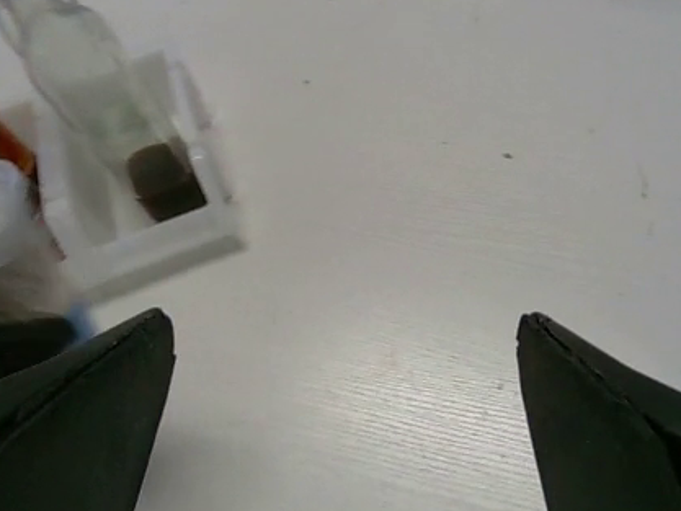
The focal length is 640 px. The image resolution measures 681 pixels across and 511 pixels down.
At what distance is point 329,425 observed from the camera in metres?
0.47

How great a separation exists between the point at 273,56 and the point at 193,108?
0.14 m

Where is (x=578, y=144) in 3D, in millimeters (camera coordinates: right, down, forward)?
(201, -93, 528)

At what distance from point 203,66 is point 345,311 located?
312 millimetres

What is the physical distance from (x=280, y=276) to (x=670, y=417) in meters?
0.46

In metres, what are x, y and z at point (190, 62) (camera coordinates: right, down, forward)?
(-0.152, -0.196, 0.658)

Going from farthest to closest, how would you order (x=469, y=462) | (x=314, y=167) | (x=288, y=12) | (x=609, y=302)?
(x=288, y=12) > (x=314, y=167) > (x=609, y=302) > (x=469, y=462)

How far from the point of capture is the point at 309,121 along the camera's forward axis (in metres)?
0.59

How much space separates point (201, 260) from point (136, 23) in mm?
313

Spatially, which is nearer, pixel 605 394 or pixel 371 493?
pixel 605 394

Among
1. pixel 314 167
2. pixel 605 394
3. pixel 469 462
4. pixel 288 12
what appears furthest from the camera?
pixel 288 12

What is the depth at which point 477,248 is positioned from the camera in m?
0.50

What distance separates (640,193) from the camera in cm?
49.7

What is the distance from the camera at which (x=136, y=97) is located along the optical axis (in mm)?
474

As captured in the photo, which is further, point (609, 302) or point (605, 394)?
point (609, 302)

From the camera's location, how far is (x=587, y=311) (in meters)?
0.47

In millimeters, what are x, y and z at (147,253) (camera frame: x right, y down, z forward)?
(-155, -1, 525)

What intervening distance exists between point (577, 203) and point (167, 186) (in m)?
0.33

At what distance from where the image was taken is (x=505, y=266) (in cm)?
49.3

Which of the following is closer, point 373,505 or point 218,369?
point 373,505

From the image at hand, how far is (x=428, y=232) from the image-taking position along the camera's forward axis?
20.45 inches

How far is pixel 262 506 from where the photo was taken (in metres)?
0.45
